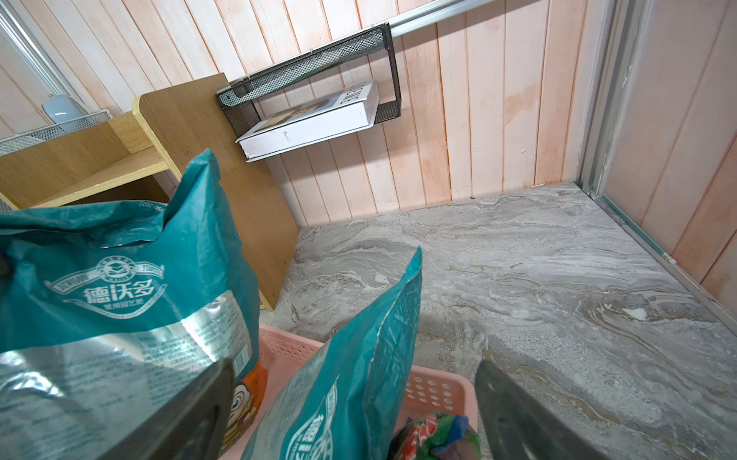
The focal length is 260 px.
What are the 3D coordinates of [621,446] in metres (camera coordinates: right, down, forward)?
(0.266, 0.203, 0.256)

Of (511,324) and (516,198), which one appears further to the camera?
(516,198)

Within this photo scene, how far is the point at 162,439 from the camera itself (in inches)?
2.16

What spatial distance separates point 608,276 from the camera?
38.7cm

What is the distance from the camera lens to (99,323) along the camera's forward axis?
17.2 cm

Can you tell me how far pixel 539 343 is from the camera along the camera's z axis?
1.133ft

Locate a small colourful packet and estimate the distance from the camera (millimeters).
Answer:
(434,438), 167 millimeters

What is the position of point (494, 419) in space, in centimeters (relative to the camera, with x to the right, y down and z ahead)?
(4.6, 5.9, 8.5)

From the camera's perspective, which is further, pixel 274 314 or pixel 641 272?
pixel 274 314

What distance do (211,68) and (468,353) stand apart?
73.6 centimetres

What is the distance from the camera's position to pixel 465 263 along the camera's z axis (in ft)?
1.588

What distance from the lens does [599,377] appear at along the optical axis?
0.301 metres

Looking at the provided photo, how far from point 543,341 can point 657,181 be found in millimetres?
336

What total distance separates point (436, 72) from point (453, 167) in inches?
7.82

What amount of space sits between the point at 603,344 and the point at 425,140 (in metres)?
0.450

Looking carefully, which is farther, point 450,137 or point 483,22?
point 450,137

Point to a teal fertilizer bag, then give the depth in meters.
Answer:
(119,303), 0.180 meters

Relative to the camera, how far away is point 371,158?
640 mm

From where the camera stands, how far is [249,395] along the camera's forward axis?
1.089 ft
